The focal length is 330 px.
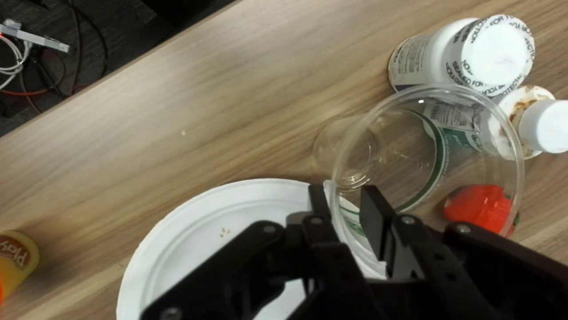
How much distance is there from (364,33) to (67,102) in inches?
8.48

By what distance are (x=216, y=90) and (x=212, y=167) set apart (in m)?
0.057

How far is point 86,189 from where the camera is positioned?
0.239 metres

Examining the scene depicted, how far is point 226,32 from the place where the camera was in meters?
0.227

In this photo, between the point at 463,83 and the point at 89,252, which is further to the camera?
the point at 89,252

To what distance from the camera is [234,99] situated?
23.7 centimetres

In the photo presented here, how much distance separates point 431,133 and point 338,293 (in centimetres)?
20.6

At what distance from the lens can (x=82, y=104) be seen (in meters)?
0.228

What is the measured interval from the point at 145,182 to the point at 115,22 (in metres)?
1.201

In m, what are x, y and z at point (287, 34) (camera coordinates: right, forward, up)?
(0.002, 0.231, 0.091)

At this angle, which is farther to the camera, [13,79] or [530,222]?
[13,79]

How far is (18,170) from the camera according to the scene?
0.232 metres

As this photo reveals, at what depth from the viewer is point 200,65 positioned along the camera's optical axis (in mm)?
230

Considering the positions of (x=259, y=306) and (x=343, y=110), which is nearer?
(x=259, y=306)

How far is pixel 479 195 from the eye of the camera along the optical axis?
24.1 centimetres

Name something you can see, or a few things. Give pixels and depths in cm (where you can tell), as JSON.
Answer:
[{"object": "white plate", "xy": [178, 231], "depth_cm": 23.2}, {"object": "clear cup", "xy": [401, 164]}, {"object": "white-capped bottles", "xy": [461, 56], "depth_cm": 16.2}]

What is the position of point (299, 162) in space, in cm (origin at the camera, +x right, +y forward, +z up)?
(1.1, 25.1, -0.1)

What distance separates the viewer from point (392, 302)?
3.43 inches
